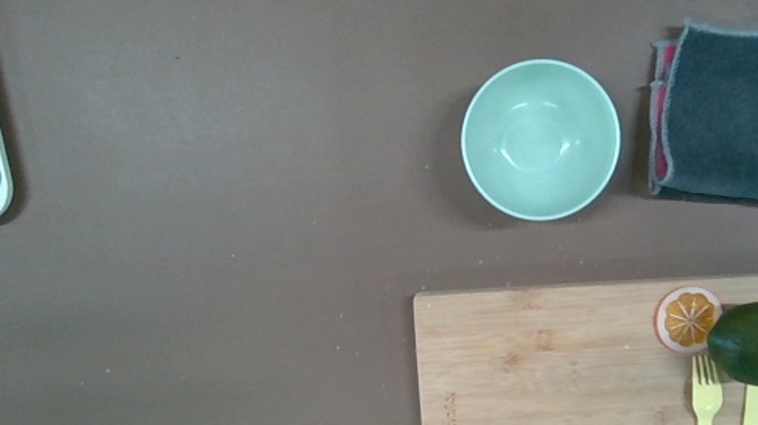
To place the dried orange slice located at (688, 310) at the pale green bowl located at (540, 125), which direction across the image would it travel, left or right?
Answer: left
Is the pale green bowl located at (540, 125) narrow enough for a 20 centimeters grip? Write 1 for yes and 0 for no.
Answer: 1
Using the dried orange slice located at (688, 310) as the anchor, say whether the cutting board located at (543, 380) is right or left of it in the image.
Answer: left
